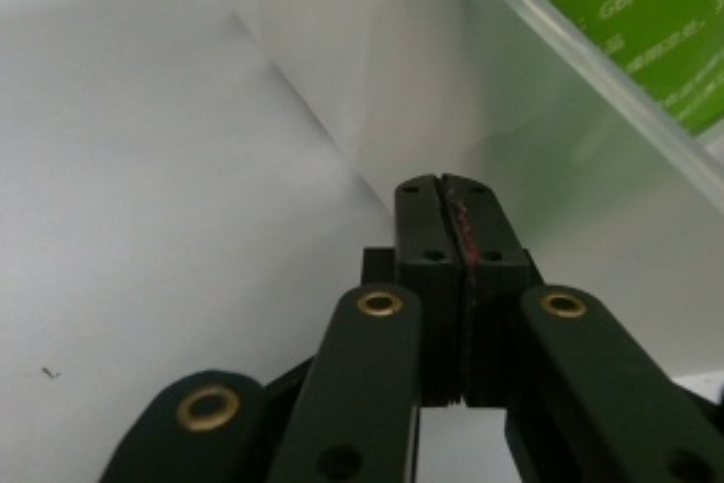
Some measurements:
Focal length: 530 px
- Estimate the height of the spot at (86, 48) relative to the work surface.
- ~0.0 cm.
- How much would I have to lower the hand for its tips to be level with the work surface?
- ~3.8 cm.
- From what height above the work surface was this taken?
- ~13.7 cm.
